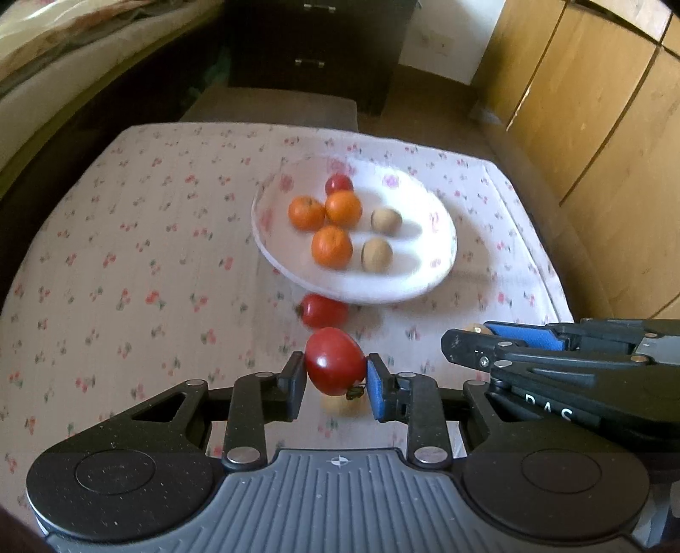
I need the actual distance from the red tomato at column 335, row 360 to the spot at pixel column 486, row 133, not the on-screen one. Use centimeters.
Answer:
They're about 129.9 centimeters apart.
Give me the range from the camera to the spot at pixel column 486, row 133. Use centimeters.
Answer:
Approximately 108.6 centimeters.
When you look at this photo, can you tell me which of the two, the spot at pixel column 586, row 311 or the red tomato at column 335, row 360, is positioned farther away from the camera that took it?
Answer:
The spot at pixel column 586, row 311 sits farther back.
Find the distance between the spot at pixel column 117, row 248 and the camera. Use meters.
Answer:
Close to 0.238 meters.
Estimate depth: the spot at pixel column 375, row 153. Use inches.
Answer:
Roughly 15.1 inches.
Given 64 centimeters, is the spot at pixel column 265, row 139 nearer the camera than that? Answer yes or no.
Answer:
Yes.
